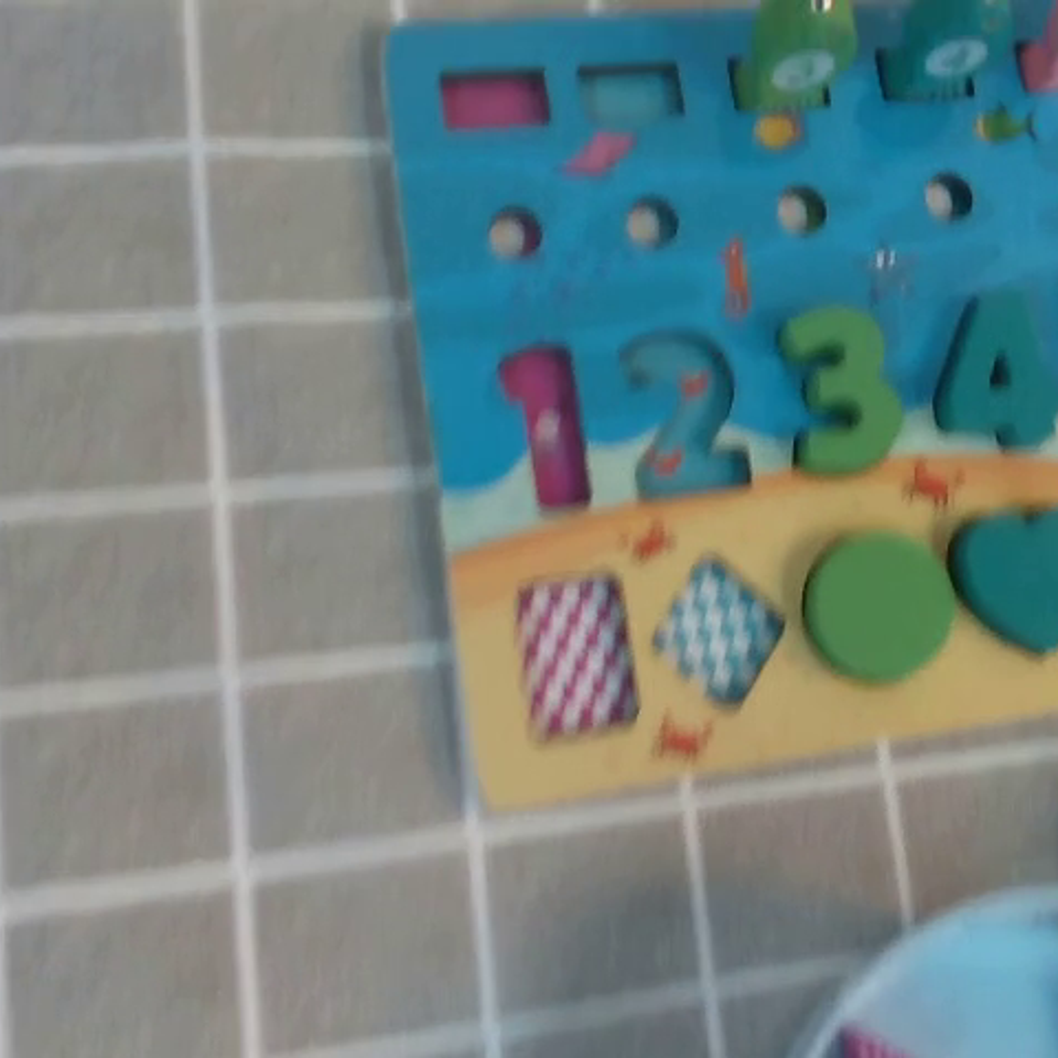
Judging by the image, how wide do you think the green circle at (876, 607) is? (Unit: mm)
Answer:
35mm
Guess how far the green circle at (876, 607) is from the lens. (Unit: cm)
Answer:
30.5cm
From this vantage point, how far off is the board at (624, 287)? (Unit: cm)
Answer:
31.6cm
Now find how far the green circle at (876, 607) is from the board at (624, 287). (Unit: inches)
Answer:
3.8in
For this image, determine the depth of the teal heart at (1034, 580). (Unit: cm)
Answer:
31.3cm
